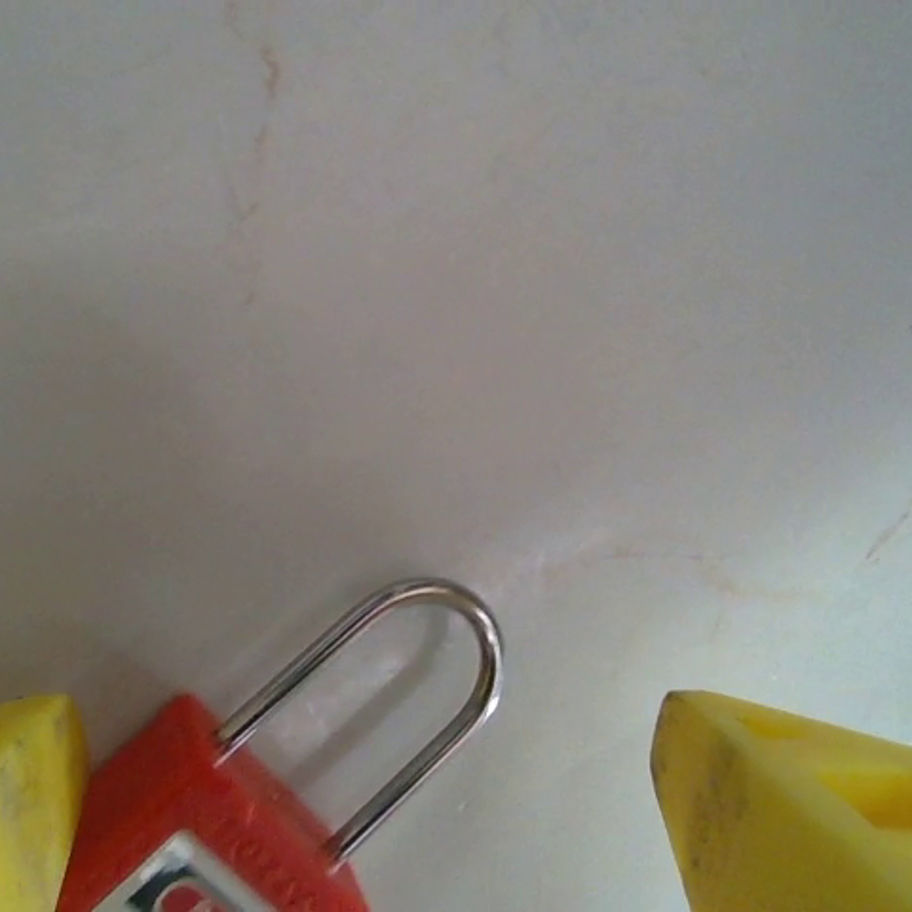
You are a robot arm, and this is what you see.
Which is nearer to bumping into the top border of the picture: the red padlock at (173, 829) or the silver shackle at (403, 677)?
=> The silver shackle.
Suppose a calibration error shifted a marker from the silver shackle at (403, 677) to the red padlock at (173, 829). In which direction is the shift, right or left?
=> Left.
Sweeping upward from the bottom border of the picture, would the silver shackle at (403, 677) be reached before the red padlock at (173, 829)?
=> No.
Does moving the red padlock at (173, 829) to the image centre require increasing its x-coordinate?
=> Yes.
